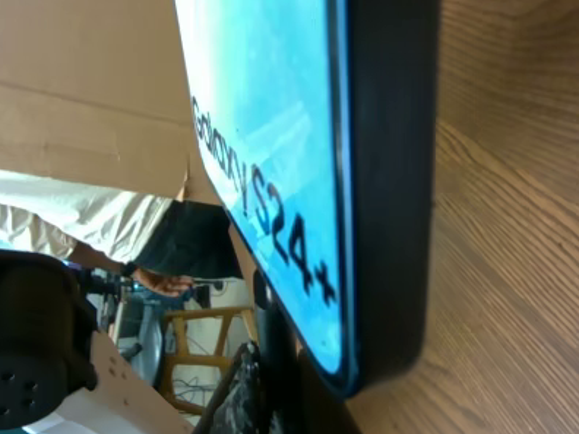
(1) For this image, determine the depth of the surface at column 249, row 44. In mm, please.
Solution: 53mm
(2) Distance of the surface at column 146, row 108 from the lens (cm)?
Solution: 79.9cm
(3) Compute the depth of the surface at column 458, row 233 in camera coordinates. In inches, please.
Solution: 15.4in
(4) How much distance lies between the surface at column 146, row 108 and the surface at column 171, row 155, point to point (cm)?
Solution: 9.6cm
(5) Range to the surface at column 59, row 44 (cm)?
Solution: 71.3cm
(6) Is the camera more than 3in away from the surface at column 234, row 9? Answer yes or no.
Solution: No
